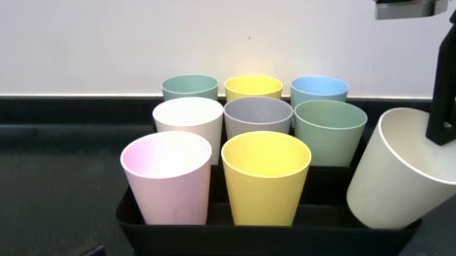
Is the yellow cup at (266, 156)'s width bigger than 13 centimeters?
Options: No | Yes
No
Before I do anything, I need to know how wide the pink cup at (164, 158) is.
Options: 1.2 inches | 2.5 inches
2.5 inches
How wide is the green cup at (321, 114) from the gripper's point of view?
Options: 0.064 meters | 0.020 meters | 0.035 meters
0.064 meters
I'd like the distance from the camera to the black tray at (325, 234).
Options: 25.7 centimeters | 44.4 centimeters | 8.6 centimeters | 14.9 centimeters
25.7 centimeters
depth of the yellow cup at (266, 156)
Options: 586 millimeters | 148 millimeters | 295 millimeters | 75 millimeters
295 millimeters
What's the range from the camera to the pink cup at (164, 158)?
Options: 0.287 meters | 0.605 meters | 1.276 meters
0.287 meters
